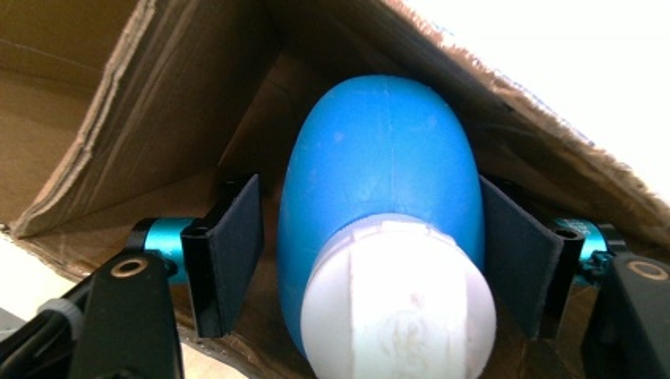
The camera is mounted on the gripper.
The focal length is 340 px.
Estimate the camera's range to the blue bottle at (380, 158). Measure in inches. The camera is 3.1 inches from the blue bottle at (380, 158).
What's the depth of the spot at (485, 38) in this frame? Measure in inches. Estimated at 9.1 inches.
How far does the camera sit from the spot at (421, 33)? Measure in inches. I'd estimate 3.1 inches.
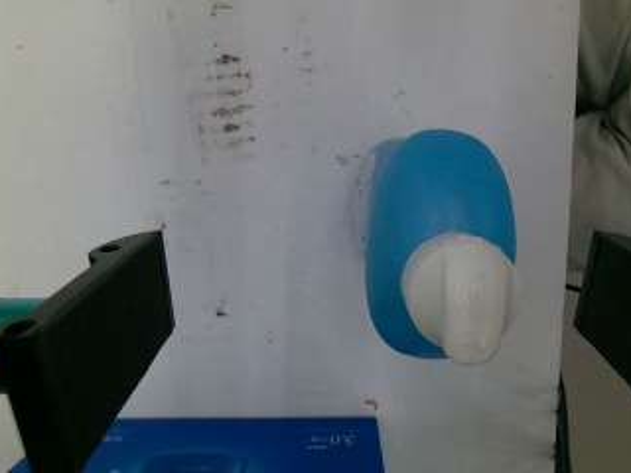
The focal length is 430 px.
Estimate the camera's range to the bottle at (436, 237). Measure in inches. The camera is 5.1 inches from the bottle at (436, 237).
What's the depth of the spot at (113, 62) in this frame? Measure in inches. Estimated at 11.7 inches.
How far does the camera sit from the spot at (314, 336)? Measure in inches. I'd estimate 12.7 inches.
